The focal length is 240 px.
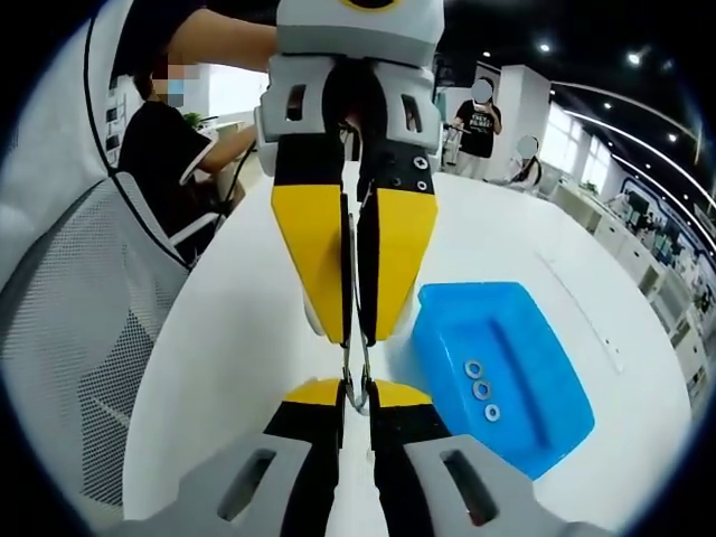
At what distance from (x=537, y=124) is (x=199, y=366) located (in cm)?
459.4

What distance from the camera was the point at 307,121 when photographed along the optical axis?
0.071 meters

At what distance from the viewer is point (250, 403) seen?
0.473 feet

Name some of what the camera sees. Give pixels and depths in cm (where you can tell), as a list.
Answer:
- mesh chair (78, 370)
- container (503, 370): 18.2 cm

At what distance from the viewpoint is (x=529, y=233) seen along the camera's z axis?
1.463 ft

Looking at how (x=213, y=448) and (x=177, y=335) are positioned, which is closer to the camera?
(x=213, y=448)

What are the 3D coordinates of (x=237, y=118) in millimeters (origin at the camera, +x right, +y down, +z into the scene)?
(-2219, -2813, 3155)

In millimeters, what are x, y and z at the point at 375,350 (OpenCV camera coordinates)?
(13, 66, 197)

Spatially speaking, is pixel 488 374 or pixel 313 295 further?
pixel 488 374

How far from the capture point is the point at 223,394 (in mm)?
144

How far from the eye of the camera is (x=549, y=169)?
2009 millimetres

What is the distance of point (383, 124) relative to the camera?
78 millimetres

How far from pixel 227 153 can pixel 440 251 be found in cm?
59.5

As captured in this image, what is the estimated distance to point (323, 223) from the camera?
6.7cm

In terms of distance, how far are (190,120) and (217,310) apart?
3743mm

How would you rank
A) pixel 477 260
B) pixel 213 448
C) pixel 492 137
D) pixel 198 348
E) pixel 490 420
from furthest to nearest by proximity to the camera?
1. pixel 492 137
2. pixel 477 260
3. pixel 198 348
4. pixel 490 420
5. pixel 213 448

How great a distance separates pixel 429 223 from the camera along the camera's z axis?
2.85 inches

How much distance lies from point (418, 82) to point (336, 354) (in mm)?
199
